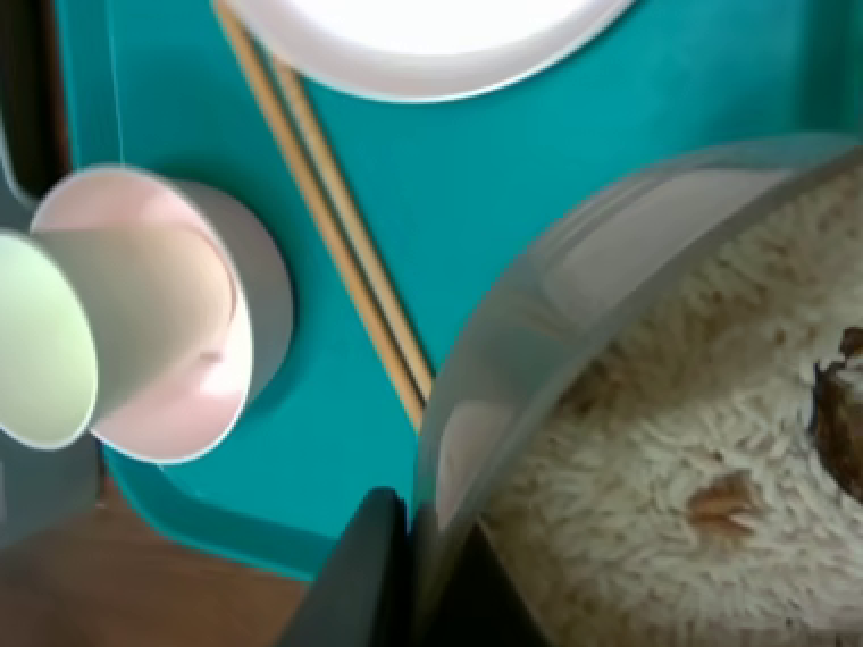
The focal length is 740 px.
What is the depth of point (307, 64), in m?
0.262
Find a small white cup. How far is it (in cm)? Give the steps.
Location: (87, 307)
Edges: (88, 230), (92, 426)
Apparent size = √((92 - 88)² + (426 - 230)²) = 196 px
True size ≈ 6.8 cm
Distance from the camera = focal length × true size / apparent size = 740 × 6.8 / 196 = 25.7 cm
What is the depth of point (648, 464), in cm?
10.1
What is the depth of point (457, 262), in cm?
27.8
